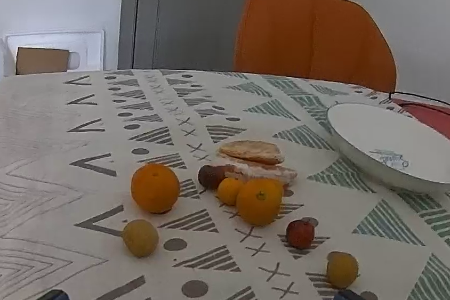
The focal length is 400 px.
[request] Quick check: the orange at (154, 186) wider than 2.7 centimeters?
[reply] yes
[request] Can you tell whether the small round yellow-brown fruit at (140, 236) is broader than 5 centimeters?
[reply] no
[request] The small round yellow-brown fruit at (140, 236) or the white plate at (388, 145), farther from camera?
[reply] white plate
